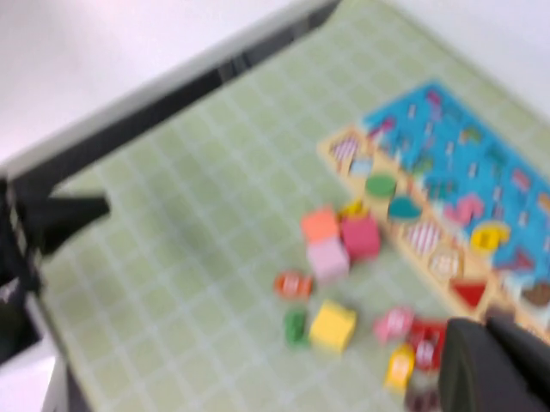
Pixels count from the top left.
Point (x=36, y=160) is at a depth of 72.7cm.
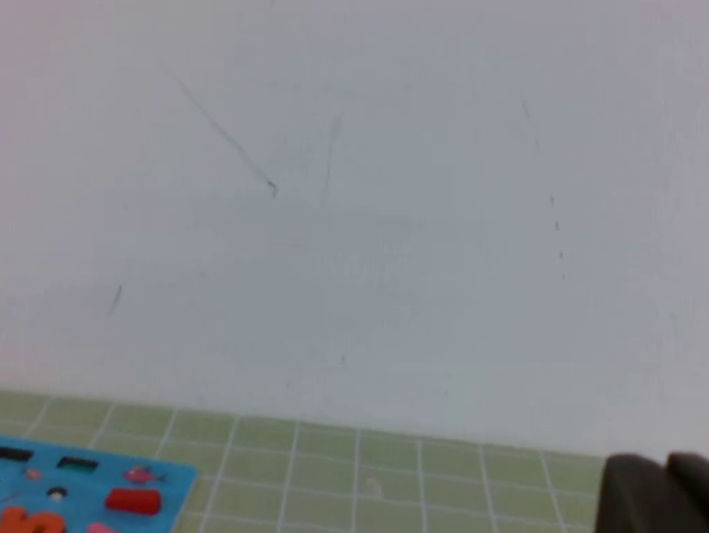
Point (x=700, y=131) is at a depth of 55.5cm.
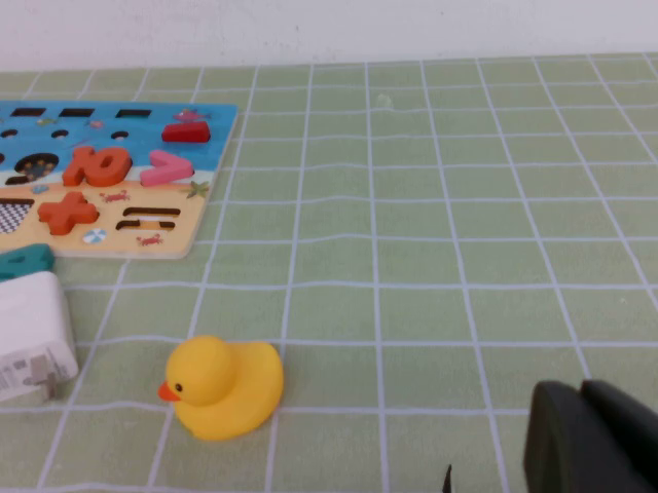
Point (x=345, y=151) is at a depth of 44.9cm.
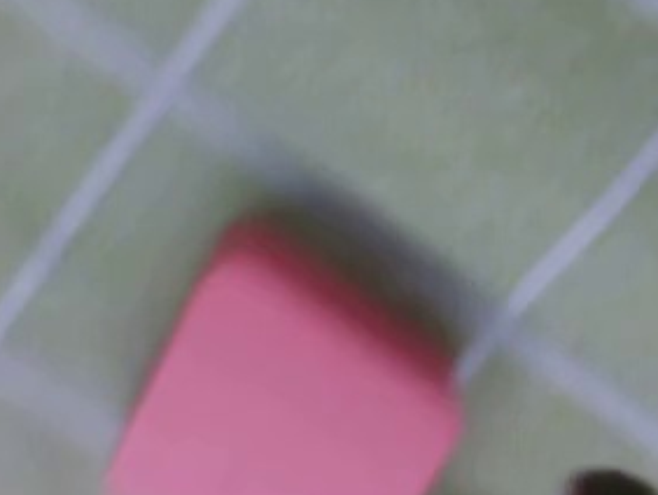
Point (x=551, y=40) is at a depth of 15.0cm.
